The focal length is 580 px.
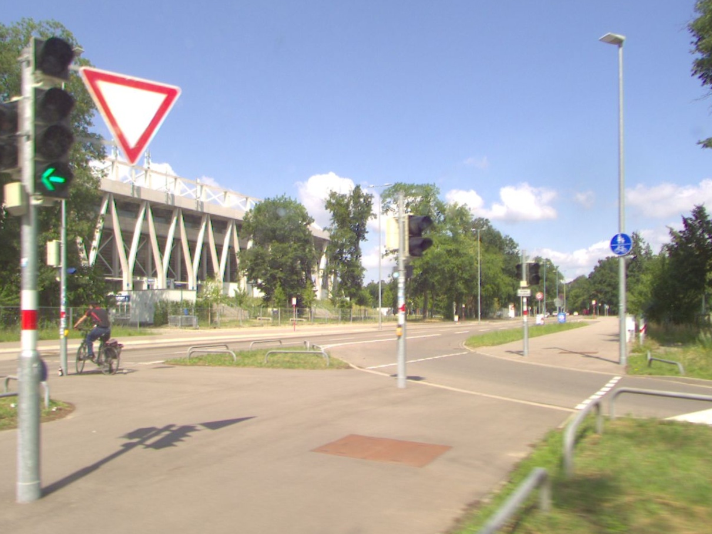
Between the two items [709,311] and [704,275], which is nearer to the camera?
[704,275]

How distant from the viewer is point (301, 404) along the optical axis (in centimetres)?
864

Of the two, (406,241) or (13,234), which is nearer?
(406,241)

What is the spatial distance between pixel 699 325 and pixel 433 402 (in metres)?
26.2

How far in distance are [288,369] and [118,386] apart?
460cm

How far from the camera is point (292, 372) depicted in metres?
13.7

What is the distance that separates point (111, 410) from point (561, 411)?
636 cm

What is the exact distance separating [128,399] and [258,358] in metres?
7.54

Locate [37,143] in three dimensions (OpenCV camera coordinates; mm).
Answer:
(-2399, -889, 4305)

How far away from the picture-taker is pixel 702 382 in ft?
38.6

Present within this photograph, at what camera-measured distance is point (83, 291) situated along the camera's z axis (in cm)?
4288

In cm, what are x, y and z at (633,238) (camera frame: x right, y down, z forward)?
(727, -70, 1559)

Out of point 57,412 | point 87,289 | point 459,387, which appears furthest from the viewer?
point 87,289

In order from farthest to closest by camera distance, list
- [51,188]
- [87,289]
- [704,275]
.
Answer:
[87,289], [704,275], [51,188]

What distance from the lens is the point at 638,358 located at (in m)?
16.9

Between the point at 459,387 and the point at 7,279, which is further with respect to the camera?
the point at 7,279

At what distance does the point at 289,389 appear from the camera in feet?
34.0

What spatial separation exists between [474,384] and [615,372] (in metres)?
4.89

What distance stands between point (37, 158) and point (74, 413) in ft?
15.8

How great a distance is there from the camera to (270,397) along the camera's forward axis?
9370mm

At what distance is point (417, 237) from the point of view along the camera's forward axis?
418 inches

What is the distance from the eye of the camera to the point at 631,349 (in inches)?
835

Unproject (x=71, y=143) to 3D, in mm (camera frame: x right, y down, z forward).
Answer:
(-2186, -910, 4406)
